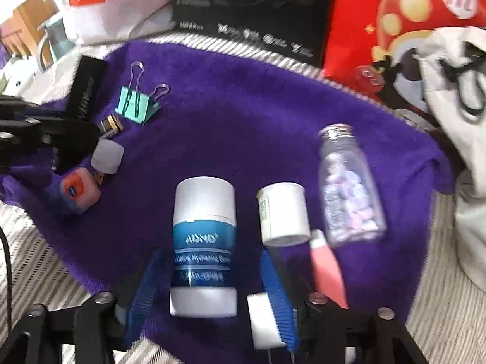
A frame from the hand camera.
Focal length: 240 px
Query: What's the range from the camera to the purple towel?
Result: 196 millimetres
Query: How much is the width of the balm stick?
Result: 32 millimetres
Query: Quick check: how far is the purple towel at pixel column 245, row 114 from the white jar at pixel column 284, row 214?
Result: 107 millimetres
